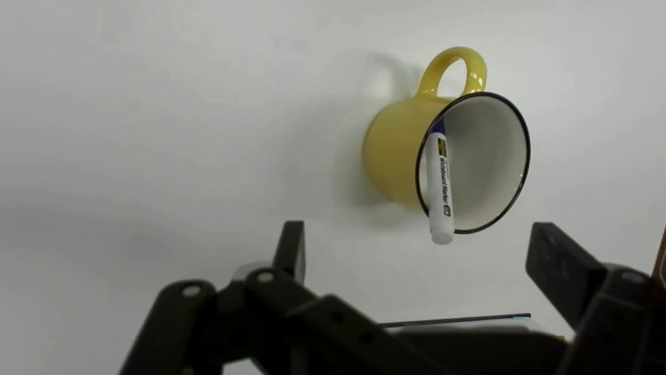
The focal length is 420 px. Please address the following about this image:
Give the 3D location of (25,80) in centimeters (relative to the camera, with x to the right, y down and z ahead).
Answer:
(-17.6, -6.1, 24.4)

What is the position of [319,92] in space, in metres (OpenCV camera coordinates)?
(-0.010, -0.071, 0.313)

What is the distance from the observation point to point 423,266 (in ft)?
1.29

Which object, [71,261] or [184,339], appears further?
[71,261]

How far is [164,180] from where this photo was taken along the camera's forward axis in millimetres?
285

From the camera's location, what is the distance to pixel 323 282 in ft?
1.16

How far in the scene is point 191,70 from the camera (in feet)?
0.91

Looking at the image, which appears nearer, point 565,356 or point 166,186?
point 565,356

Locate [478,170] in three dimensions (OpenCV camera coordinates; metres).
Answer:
(0.112, -0.013, 0.321)

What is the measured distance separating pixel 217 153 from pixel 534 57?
0.30m

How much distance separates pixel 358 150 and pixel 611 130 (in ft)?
1.02

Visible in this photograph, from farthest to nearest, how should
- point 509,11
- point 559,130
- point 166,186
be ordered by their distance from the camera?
point 559,130, point 509,11, point 166,186

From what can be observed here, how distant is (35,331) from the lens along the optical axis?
27.5cm

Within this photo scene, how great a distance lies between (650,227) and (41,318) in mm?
645

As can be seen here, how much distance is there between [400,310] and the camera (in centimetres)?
39.4

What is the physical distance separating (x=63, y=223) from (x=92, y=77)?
0.09 m

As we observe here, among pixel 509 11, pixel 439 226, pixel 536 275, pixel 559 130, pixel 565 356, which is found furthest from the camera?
pixel 559 130

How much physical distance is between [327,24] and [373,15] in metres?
0.04

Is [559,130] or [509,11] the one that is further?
[559,130]

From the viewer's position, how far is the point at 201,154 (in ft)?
0.95

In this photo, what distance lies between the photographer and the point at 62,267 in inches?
10.74

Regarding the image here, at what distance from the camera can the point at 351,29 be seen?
1.024ft

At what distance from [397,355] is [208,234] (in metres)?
0.25
